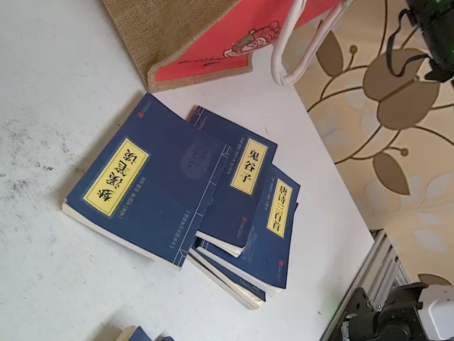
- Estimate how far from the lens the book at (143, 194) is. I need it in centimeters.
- 38.3 cm
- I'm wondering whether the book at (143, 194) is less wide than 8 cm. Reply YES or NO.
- NO
